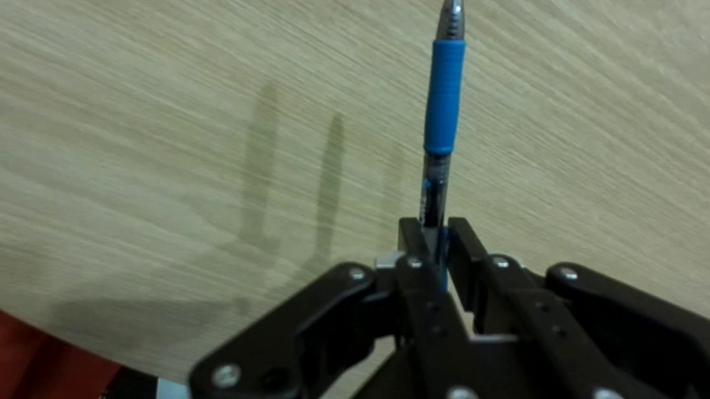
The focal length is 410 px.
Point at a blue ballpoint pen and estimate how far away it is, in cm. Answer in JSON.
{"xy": [450, 45], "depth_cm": 13.5}
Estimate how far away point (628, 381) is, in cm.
7.3
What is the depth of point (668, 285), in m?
0.348
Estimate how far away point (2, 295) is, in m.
0.228
